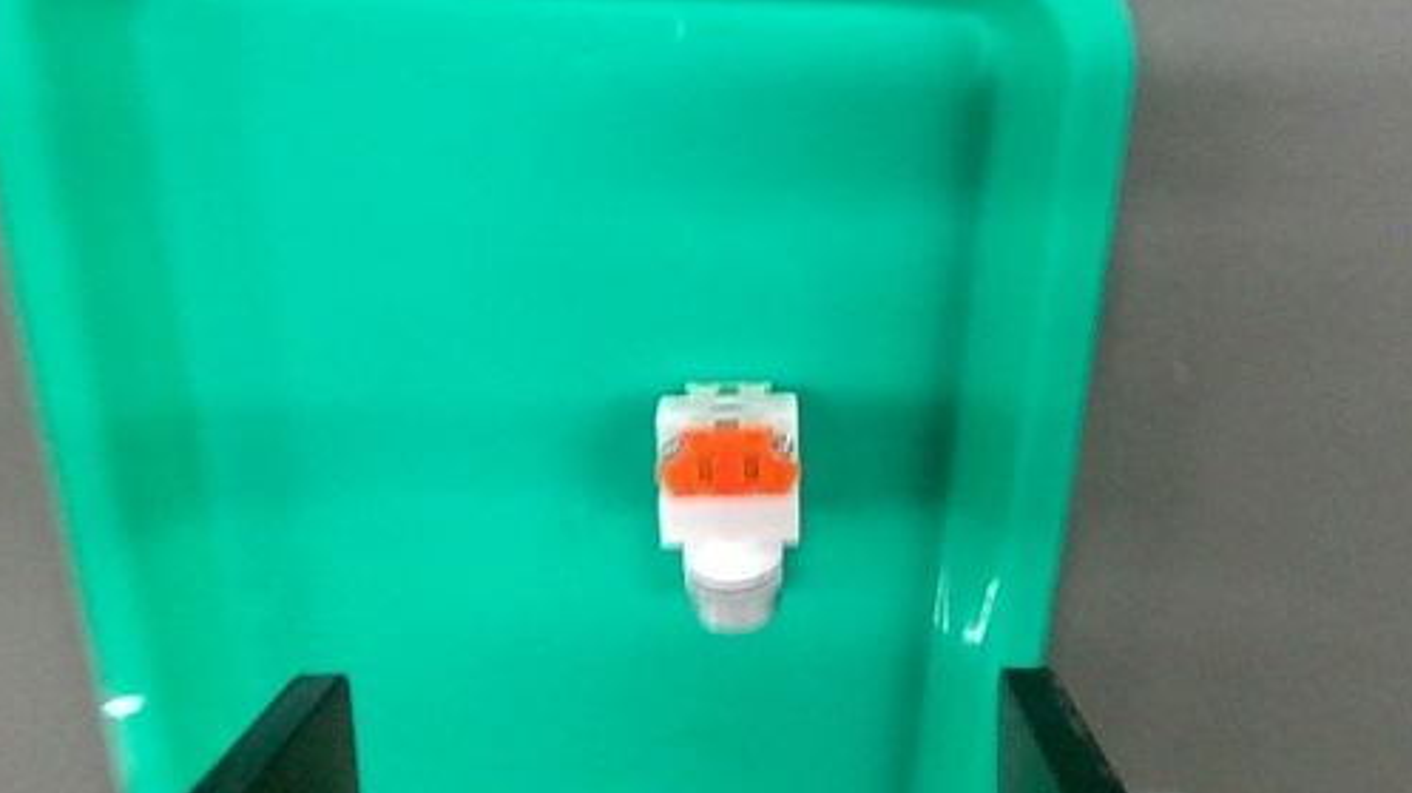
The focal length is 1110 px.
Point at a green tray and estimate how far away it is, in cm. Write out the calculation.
Position in the image: (390, 186)
Edge pixels: (43, 421), (1071, 455)
Apparent size = sqrt((1071 - 43)**2 + (455 - 421)**2) = 1029 px
Real size ~ 26.1 cm
Distance from the camera = focal length * real size / apparent size = 1110 * 26.1 / 1029 = 28.2 cm
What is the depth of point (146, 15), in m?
0.265
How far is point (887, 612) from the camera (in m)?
0.329
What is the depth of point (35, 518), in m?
0.320
